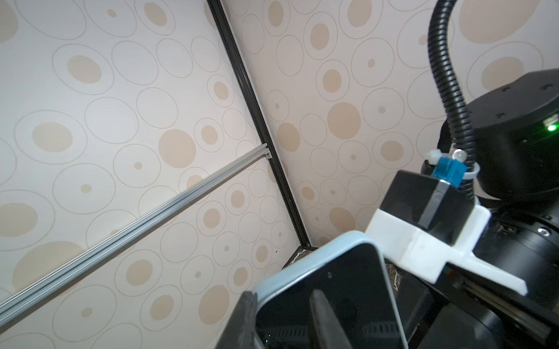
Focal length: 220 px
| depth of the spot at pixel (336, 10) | 55.7 centimeters |
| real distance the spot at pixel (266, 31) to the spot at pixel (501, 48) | 57.8 centimeters |
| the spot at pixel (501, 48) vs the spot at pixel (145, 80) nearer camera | The spot at pixel (501, 48) |
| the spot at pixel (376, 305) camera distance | 11.7 centimeters |
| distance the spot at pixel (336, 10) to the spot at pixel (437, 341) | 64.6 centimeters |
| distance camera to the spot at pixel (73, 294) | 46.3 centimeters |
